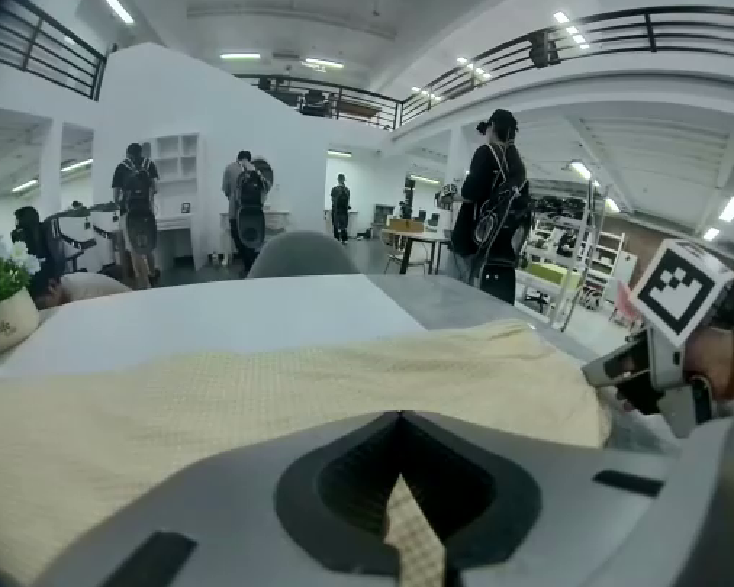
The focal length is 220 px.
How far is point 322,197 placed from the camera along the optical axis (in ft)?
11.990

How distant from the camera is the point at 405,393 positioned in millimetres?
189

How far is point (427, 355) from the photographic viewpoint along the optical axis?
24.2 cm

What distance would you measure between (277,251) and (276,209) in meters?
3.204

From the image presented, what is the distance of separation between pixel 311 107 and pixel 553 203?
5.359m

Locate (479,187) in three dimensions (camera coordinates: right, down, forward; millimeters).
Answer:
(590, -581, 1023)

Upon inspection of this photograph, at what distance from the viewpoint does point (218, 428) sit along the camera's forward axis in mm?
147

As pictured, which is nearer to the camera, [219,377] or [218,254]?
[219,377]

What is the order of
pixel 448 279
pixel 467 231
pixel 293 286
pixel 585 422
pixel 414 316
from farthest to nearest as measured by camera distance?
pixel 467 231
pixel 448 279
pixel 293 286
pixel 414 316
pixel 585 422

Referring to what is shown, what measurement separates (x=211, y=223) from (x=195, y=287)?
3.508m

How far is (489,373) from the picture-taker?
0.675ft

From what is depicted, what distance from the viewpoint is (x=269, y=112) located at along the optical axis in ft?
9.140

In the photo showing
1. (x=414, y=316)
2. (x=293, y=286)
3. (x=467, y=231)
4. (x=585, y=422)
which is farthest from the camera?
(x=467, y=231)

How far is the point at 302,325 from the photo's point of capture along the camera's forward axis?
0.308 m

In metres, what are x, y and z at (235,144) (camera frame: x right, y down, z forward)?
(-2.038, -2.249, 2.780)

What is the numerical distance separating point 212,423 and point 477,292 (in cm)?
53.9

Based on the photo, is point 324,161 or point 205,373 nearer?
point 205,373

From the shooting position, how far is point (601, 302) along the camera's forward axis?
328.8cm

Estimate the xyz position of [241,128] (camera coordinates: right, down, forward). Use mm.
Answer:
(-1964, -2494, 2719)

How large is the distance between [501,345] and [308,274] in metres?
0.610

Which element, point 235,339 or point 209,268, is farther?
point 209,268

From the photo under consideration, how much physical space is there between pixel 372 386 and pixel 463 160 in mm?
3970

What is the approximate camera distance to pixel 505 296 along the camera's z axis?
3.751ft
